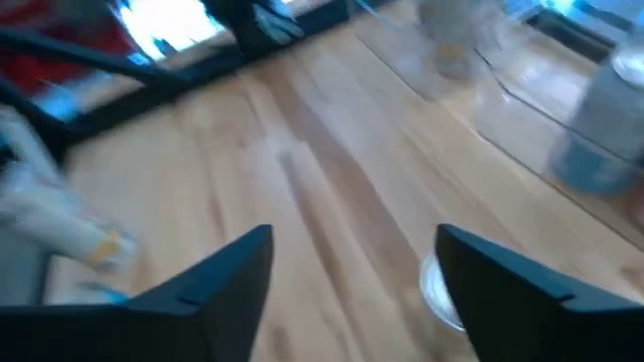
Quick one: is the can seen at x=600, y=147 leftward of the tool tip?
no
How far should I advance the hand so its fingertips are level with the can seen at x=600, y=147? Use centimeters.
15.6 centimeters
